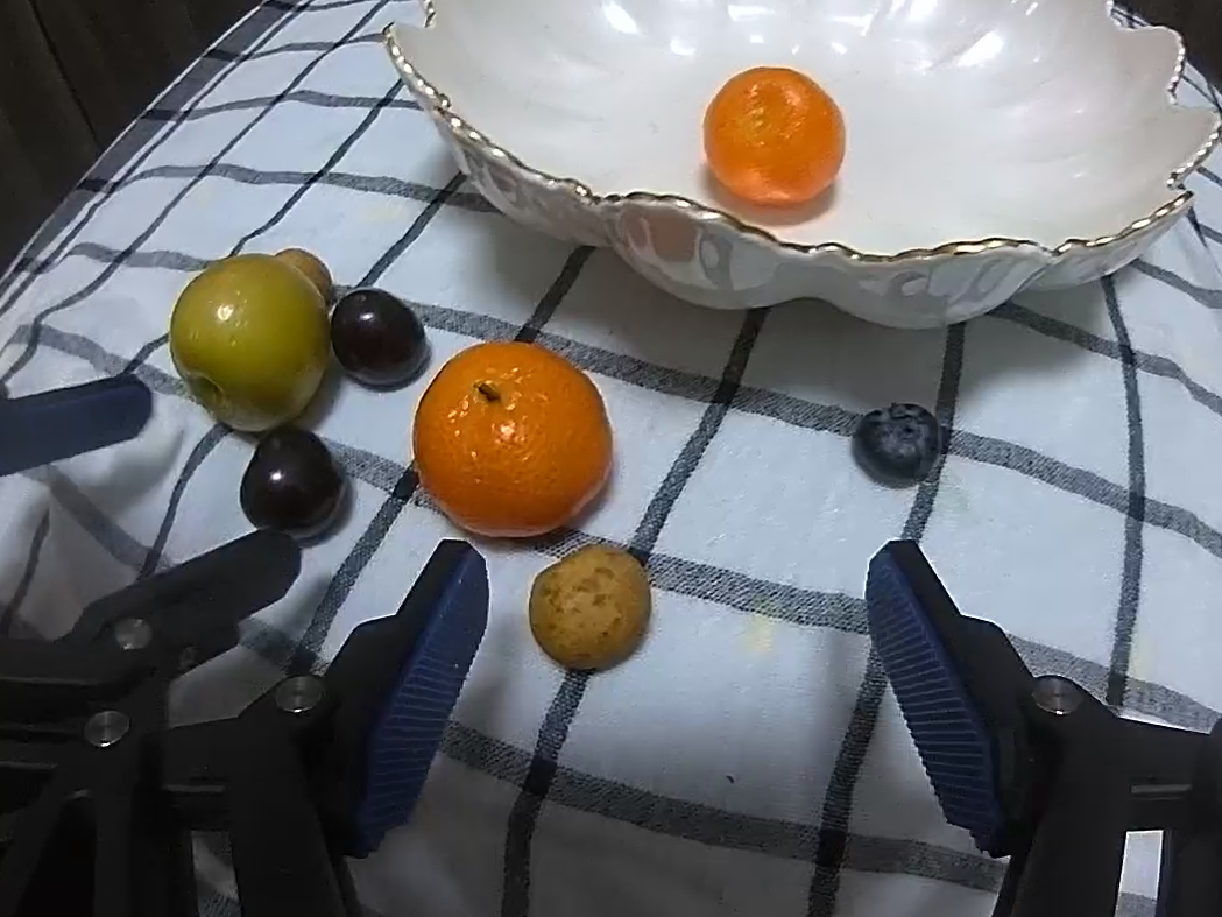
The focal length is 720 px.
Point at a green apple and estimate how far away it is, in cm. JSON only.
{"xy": [248, 329], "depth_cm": 15.8}
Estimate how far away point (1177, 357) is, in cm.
19.4
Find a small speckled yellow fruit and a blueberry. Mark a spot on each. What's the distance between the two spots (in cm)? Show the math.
Small speckled yellow fruit: at (592, 602), depth ≈ 13.4 cm
Blueberry: at (896, 439), depth ≈ 16.9 cm
Difference in the image plane ≈ 7.6 cm
Depth difference = 16.9 - 13.4 = 3.5 cm
Total distance = sqrt(difference in the image plane^2 + depth difference^2) = sqrt(7.6^2 + 3.5^2) = 8.4 cm
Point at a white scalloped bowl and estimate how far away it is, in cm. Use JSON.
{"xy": [1025, 145], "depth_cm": 24.9}
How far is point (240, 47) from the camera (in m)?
0.323
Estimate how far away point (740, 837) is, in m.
0.123
